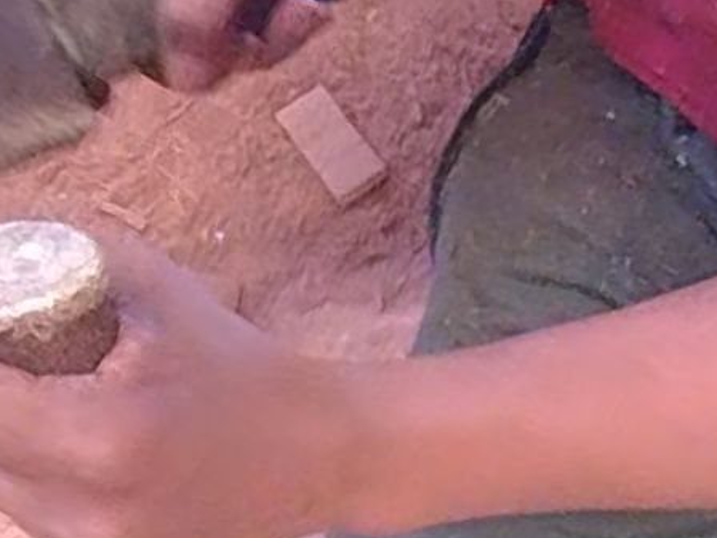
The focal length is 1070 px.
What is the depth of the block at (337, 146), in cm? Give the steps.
Edges: (296, 97), (367, 193)
Actual size ≈ 7.7 cm
Size in pixels = √((367 - 296)² + (193 - 97)²) = 119 px
Distance from the camera = focal length × actual size / size in pixels = 1070 × 7.7 / 119 = 69.2 cm
